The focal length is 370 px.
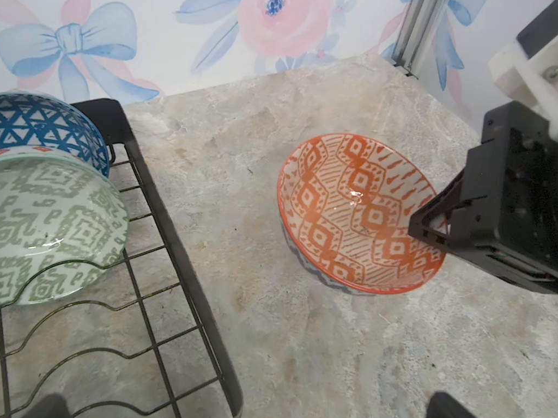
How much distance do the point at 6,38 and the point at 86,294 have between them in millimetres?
268

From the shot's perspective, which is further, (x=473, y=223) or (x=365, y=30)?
(x=365, y=30)

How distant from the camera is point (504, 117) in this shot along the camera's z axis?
0.580 feet

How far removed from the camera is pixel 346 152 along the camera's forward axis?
286 millimetres

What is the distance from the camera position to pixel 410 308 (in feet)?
1.048

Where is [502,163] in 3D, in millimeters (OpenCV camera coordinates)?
(97, -19, 170)

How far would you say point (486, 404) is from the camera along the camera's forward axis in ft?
0.920

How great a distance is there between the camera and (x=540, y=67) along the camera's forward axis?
210 mm

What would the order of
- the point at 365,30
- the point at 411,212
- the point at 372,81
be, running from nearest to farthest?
the point at 411,212 < the point at 372,81 < the point at 365,30

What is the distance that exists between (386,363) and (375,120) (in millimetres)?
299

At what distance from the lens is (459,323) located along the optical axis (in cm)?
31.9

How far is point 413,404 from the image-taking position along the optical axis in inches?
10.70

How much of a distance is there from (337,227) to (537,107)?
0.140 metres

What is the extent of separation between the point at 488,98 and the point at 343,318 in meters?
0.429

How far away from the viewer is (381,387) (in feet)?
0.903

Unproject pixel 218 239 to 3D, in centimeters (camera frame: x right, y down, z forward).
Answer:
(-5.8, 2.6, 33.5)

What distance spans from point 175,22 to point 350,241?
32.5 cm

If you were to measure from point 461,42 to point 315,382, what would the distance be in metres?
0.527

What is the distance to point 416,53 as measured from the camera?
63.5 centimetres

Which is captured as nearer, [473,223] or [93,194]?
[473,223]

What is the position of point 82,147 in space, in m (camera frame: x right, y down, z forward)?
(-0.159, -0.047, 0.281)

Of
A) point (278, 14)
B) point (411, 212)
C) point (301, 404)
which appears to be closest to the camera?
point (301, 404)

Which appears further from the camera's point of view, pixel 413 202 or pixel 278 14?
pixel 278 14
